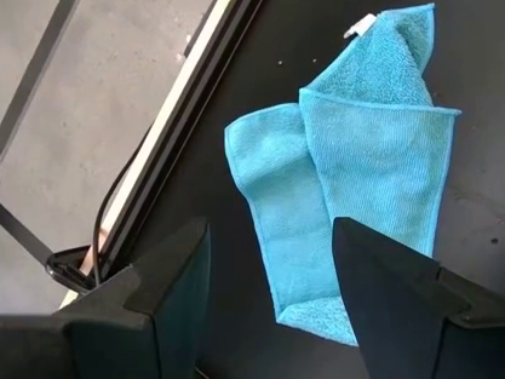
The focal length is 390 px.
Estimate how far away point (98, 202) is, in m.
1.45
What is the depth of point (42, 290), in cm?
151.2
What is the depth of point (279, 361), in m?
0.37
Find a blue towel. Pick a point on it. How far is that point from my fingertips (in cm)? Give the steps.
Where the fingertips would meet: pixel (273, 233), depth: about 11.0 cm
Blue towel: pixel (339, 155), depth: about 32.9 cm
Forward = object depth - fingertip depth = 32.9 - 11.0 = 21.9 cm
Right of the fingertips: about 7.6 cm
Down from the fingertips: about -2.7 cm
Total distance = sqrt(forward^2 + right^2 + down^2) = sqrt(21.9^2 + 7.6^2 + (-2.7)^2) = 23.3 cm
